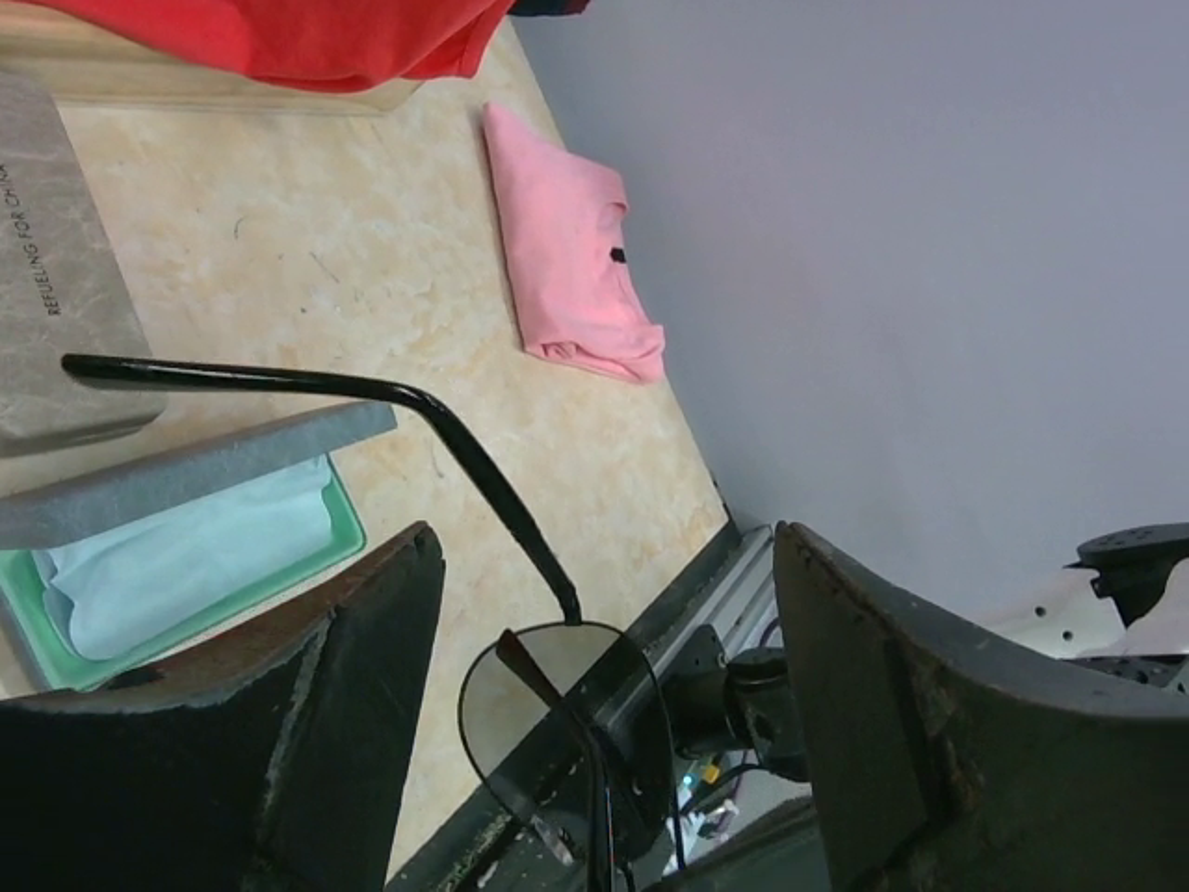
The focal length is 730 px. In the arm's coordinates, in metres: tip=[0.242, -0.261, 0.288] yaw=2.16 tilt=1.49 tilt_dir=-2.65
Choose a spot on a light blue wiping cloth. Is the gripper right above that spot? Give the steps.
Light blue wiping cloth: pixel (125, 584)
Going straight down, the gripper lands at: (123, 724)
Gap right in the image ≈ -0.020 m
Gap up in the image ≈ 0.054 m
Image right, in the arm's axes = (cos(yaw), sin(yaw)) = (cos(2.16), sin(2.16)) = (-0.556, 0.831)
Image up, in the arm's axes = (-sin(yaw), cos(yaw)) = (-0.831, -0.556)
Move = gap right · image right + gap up · image up = -0.020 · (-0.556, 0.831) + 0.054 · (-0.831, -0.556) = (-0.034, -0.047) m
Goal = tip + move = (0.242, -0.261) + (-0.034, -0.047) = (0.208, -0.308) m
Distance to move = √((-0.034)² + (-0.047)²) = 0.058 m
Lined up (within 0.02 m)? 0.058 ≥ 0.02, so no
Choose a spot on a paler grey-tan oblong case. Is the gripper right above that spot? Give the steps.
Paler grey-tan oblong case: pixel (64, 292)
Going straight down, the gripper lands at: (123, 724)
Gap right in the image ≈ -0.091 m
Gap up in the image ≈ 0.153 m
Image right, in the arm's axes = (cos(yaw), sin(yaw)) = (cos(2.16), sin(2.16)) = (-0.556, 0.831)
Image up, in the arm's axes = (-sin(yaw), cos(yaw)) = (-0.831, -0.556)
Move = gap right · image right + gap up · image up = -0.091 · (-0.556, 0.831) + 0.153 · (-0.831, -0.556) = (-0.077, -0.161) m
Goal = tip + move = (0.242, -0.261) + (-0.077, -0.161) = (0.165, -0.422) m
Distance to move = √((-0.077)² + (-0.161)²) = 0.178 m
Lined up (within 0.02 m)? 0.178 ≥ 0.02, so no
